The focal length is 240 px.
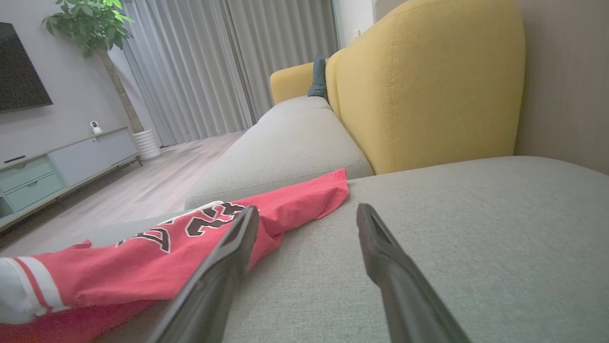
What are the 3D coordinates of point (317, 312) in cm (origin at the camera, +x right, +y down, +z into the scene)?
(1.1, 12.6, 20.7)

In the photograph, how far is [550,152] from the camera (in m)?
0.490

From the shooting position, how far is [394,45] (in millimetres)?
514

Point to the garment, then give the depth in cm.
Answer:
(184, 248), 24.3 cm

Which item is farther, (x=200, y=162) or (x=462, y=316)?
(x=200, y=162)

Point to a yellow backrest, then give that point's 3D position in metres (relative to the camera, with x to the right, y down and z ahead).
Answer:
(431, 79), at (0.259, -0.186, 0.507)

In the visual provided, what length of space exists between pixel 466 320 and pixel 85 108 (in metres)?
3.842

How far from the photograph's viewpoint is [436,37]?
0.484 m

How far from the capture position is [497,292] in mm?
191

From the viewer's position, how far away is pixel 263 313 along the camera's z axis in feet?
0.709

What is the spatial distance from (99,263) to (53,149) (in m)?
2.625

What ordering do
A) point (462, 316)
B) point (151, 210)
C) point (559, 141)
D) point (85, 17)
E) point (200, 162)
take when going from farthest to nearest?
point (85, 17) > point (200, 162) > point (151, 210) > point (559, 141) > point (462, 316)

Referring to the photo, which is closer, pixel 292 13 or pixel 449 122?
pixel 449 122

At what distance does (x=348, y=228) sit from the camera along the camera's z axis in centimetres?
30.8

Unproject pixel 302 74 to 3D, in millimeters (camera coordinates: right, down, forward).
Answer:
(-22, -1067, 2780)

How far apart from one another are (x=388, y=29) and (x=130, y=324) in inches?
25.34

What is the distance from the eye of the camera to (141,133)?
3178 mm

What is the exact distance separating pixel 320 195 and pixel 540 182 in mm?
314

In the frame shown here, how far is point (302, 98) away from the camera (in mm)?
2634
